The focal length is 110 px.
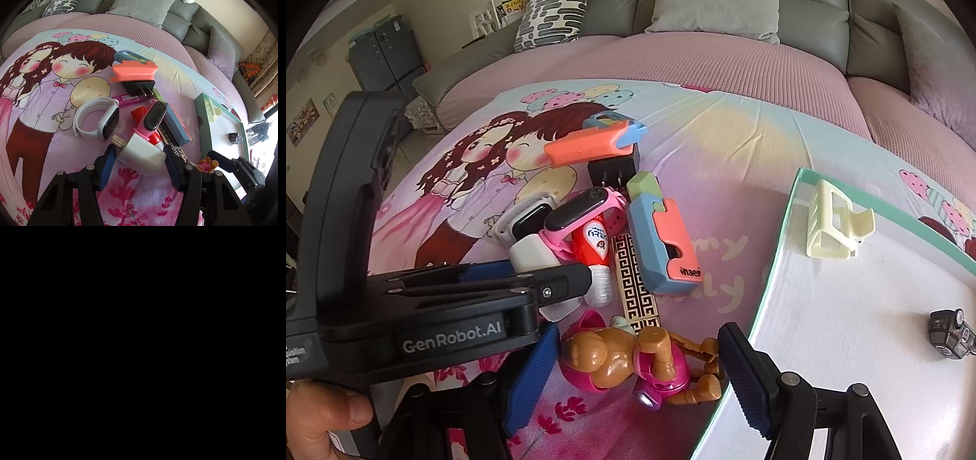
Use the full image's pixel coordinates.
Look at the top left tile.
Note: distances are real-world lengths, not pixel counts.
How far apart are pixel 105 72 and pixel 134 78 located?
0.074 metres

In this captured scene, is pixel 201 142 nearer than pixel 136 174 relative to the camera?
No

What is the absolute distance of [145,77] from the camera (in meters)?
0.139

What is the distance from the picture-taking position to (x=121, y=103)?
0.151 meters

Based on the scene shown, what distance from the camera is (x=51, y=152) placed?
0.302 ft

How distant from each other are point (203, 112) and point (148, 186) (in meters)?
0.174

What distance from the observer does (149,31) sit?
0.399 m

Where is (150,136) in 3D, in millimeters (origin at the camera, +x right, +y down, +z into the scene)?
(15, 20, 127)

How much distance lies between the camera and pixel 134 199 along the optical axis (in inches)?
4.09

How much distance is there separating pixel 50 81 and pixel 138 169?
0.624 ft

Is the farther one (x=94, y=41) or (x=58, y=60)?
(x=94, y=41)

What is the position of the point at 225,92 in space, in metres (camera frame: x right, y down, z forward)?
(0.500, -0.158, 0.446)

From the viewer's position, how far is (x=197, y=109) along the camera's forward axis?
21.7 centimetres

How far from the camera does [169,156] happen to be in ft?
0.313

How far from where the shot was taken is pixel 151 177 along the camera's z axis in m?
0.126

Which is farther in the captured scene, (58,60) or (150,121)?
(58,60)

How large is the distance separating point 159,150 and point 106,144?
0.209ft

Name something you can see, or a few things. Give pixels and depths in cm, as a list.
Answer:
- pink smartband [153,118]: 11.2 cm
- white plastic wall charger [141,154]: 9.5 cm
